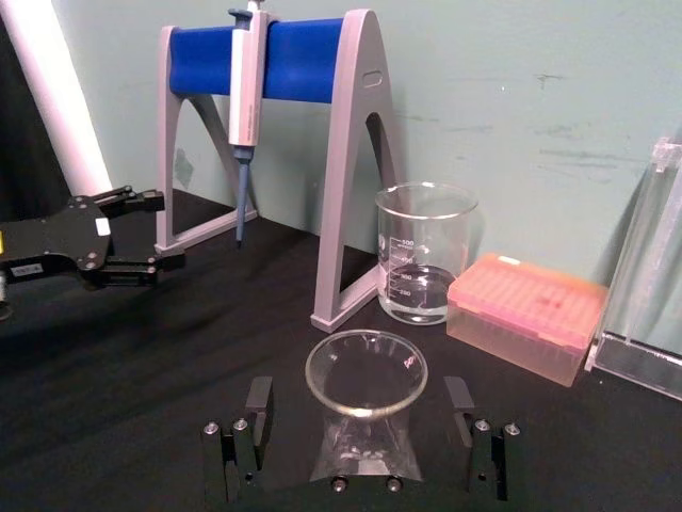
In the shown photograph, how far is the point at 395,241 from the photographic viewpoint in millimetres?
378

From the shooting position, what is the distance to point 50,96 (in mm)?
889

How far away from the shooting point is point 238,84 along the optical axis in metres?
0.388

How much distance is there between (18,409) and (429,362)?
1.121 feet

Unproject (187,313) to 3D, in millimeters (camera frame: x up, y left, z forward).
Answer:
(-60, 161, 444)

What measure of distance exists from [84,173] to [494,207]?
3.157 ft

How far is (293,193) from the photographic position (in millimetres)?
608

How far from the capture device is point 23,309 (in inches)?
18.14

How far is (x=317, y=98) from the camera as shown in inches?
14.59

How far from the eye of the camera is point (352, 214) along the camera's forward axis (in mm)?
545

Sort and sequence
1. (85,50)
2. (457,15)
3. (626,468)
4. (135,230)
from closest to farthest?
(626,468)
(457,15)
(135,230)
(85,50)

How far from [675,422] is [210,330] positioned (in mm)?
391

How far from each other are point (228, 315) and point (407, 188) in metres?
0.228

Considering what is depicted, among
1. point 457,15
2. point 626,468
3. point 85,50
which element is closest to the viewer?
point 626,468

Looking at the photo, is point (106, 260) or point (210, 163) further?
point (210, 163)

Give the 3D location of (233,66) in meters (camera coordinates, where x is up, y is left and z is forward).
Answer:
(0.175, 0.097, 0.386)

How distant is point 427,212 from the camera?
0.431m

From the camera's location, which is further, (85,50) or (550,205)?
(85,50)

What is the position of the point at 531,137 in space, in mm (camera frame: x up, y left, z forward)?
(106, -171, 370)

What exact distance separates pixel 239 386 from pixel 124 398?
94 millimetres

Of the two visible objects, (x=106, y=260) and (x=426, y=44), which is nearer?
(x=106, y=260)

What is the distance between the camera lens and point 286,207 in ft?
2.065

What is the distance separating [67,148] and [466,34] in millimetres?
930
